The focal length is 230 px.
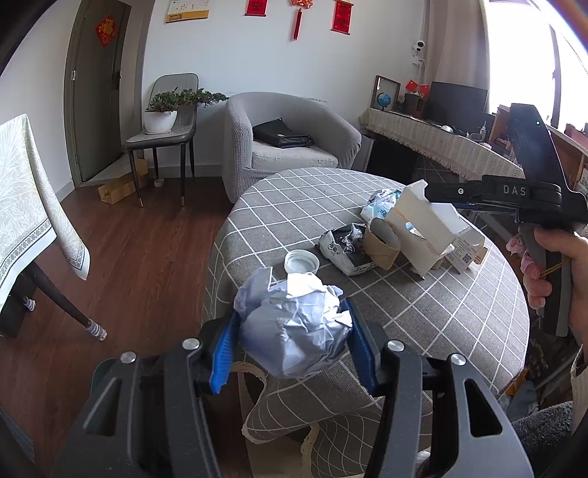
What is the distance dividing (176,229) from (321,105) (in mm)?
1181

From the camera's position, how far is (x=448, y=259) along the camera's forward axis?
0.251 m

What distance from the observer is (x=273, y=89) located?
1321 millimetres

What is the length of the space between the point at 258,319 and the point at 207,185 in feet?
5.243

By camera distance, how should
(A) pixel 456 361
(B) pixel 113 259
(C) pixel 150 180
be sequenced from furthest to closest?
(C) pixel 150 180 > (B) pixel 113 259 > (A) pixel 456 361

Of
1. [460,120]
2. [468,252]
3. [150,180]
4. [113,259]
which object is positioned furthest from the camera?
[150,180]

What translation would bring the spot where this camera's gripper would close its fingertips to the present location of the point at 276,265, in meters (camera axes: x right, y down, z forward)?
(-0.013, -0.015, 0.074)

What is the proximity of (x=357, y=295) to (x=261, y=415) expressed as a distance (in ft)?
0.501

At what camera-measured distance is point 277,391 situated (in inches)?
5.86

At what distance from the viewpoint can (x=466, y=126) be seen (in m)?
1.002

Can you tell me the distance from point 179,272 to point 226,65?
1372 mm

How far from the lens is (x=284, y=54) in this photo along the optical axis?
116.2cm

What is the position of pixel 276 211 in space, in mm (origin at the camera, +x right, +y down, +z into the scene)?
(-19, -40, 283)

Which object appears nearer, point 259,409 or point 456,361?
point 456,361

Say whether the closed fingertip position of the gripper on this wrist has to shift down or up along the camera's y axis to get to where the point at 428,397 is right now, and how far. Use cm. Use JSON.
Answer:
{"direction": "down", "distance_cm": 7.4}

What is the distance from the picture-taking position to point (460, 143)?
0.767 meters

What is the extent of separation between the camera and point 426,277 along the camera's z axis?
8.70 inches

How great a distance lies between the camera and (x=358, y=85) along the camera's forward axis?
1.379 metres

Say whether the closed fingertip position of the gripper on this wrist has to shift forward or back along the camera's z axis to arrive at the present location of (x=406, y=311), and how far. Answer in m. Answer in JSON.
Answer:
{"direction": "forward", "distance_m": 0.047}

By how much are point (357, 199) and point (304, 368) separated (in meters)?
0.315

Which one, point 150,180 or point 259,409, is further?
point 150,180

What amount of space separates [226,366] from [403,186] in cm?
51.5

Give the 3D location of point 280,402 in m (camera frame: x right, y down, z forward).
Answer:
(-0.009, 0.125, 0.146)

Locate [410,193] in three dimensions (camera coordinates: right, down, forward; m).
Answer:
(0.119, -0.050, 0.200)

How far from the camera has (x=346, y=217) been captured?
30.0cm

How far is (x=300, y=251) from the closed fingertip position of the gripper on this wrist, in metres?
0.087
